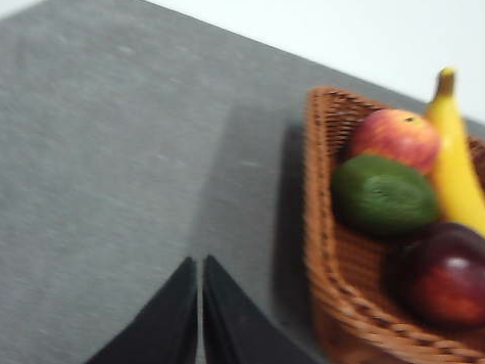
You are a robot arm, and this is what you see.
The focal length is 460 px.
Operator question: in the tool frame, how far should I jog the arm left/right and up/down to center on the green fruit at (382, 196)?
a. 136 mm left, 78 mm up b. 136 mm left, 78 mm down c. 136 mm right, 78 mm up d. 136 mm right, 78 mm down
d.

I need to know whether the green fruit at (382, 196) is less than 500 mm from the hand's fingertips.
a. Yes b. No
a.

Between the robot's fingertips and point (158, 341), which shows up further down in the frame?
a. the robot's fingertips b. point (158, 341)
b.

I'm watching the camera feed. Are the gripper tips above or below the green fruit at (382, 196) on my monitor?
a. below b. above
a.

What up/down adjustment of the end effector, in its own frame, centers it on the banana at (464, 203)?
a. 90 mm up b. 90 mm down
b.

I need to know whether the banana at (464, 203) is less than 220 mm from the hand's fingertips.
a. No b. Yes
a.

